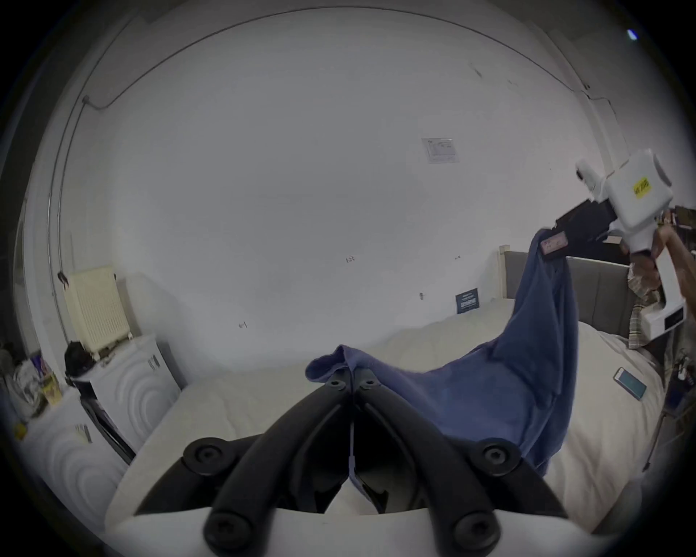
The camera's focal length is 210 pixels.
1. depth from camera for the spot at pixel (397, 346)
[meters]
0.947 m.
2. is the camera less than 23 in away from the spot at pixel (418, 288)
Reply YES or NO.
NO.
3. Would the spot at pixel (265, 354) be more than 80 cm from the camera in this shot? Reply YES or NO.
YES.
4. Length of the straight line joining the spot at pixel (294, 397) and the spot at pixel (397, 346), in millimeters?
526 mm.
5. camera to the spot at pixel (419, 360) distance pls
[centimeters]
79.1 cm.
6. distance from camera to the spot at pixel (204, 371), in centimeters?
101.8 cm.
